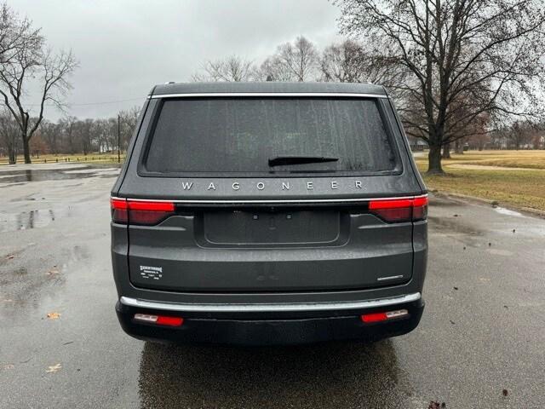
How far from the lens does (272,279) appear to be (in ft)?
7.66

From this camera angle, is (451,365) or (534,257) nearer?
(451,365)

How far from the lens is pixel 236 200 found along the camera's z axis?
228 cm

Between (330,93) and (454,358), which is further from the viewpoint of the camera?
(454,358)

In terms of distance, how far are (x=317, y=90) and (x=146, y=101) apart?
1.09 metres

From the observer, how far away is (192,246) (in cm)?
233

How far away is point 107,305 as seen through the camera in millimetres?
4133

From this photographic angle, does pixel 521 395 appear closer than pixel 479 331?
Yes

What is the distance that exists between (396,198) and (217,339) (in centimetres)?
135

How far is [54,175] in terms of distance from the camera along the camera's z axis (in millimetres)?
24938

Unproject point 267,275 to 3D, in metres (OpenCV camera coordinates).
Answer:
(-0.03, 0.42, 2.33)

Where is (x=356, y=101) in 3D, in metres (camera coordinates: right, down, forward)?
(0.53, -0.64, 2.50)

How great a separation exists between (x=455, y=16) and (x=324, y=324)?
880 inches

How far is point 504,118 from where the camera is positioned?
67.3 ft

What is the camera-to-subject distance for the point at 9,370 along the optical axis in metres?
2.93

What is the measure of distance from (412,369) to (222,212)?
1.85m

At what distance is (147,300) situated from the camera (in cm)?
239

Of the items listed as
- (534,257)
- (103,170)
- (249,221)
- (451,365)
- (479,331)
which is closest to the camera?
(249,221)

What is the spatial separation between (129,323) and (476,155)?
71234 millimetres

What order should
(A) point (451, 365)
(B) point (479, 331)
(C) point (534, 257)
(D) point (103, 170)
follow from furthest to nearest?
(D) point (103, 170), (C) point (534, 257), (B) point (479, 331), (A) point (451, 365)

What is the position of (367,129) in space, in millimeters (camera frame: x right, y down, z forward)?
(589, -462, 2473)

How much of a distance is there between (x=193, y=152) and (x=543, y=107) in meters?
22.5

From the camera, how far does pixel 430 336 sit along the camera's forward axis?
3.42m
